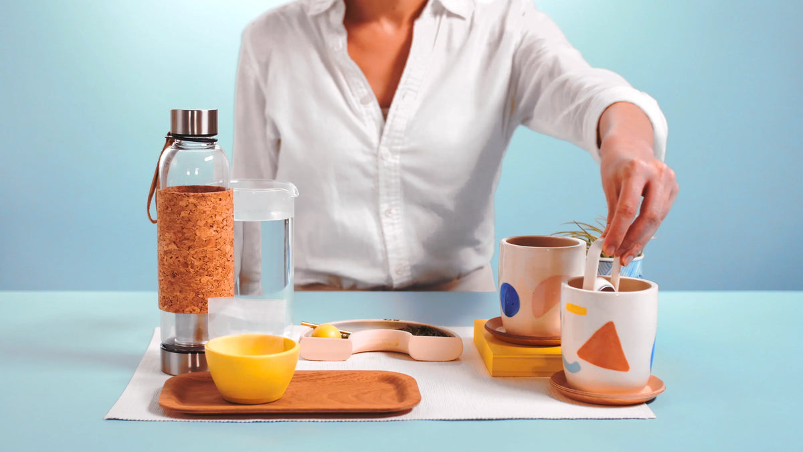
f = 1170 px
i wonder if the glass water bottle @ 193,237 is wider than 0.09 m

nope

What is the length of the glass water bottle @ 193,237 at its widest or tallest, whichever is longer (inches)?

I'd guess 9.7 in.

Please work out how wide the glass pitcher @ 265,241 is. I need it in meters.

Somewhere near 0.059 m.

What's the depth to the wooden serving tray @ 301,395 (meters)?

Maybe 1.037 m.

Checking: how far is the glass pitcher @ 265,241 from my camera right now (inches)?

About 47.0 in.

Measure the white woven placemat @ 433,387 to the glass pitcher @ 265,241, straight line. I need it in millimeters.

Roughly 247 mm in a straight line.

